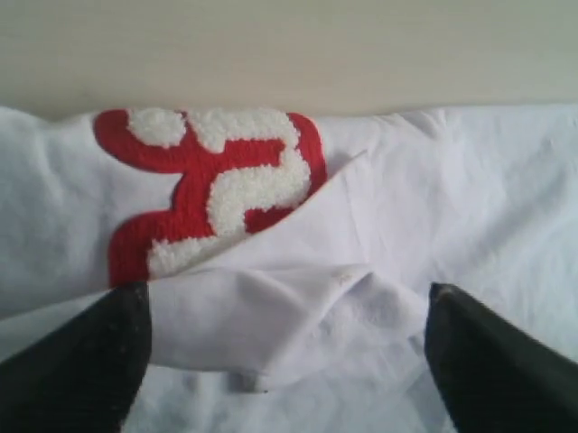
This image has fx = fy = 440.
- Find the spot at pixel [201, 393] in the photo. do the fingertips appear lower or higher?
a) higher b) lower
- a)
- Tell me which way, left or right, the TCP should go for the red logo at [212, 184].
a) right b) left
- b)
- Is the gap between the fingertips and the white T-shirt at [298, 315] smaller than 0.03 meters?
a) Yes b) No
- b)
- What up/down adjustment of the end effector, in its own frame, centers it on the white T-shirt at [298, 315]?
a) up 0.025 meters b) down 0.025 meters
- b)
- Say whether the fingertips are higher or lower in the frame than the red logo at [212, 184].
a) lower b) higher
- a)
